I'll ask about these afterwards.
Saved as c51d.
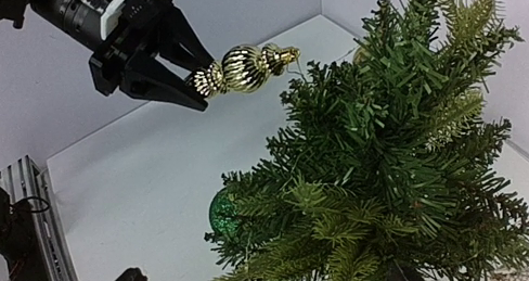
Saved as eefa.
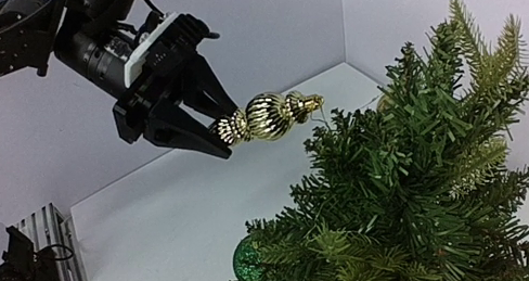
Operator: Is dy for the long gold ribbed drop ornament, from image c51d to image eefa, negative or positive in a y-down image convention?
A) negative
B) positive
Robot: B
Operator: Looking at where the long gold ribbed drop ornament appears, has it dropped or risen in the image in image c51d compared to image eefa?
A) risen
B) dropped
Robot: A
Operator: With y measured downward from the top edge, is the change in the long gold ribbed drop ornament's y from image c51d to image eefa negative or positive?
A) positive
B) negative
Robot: A
